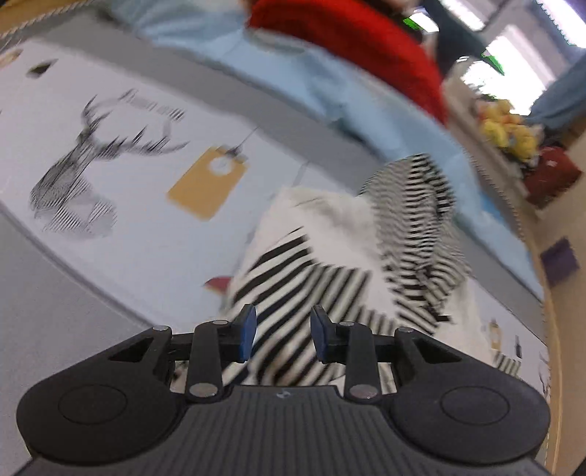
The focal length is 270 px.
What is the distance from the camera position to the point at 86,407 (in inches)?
1.67

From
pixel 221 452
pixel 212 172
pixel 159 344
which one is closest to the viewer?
pixel 221 452

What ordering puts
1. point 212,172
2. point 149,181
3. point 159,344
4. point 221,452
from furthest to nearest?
1. point 212,172
2. point 149,181
3. point 159,344
4. point 221,452

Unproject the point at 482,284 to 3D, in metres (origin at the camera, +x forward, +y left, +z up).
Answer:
(0.506, -0.460, -0.091)

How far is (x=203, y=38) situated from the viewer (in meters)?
0.46

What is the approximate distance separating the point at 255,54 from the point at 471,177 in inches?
23.59

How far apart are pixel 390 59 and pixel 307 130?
26.2 cm

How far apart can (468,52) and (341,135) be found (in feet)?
1.67

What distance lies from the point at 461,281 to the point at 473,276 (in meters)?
0.15

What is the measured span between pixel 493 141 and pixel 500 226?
0.48 metres

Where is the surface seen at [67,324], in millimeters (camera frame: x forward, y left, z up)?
(178, 197, -71)

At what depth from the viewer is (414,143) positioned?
53.1cm

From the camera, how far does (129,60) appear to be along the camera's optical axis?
38.5 cm

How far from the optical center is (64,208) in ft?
0.73

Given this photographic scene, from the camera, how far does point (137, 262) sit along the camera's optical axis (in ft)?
0.78

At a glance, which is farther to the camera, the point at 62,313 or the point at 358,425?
the point at 62,313

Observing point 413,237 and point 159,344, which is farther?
point 413,237

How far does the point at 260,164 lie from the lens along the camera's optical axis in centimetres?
37.7

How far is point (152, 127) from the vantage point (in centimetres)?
32.6

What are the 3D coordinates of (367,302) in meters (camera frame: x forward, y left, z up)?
(0.319, -0.102, -0.070)

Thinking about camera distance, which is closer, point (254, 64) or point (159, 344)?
point (159, 344)

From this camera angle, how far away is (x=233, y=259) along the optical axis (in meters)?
0.29

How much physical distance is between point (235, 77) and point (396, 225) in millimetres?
435
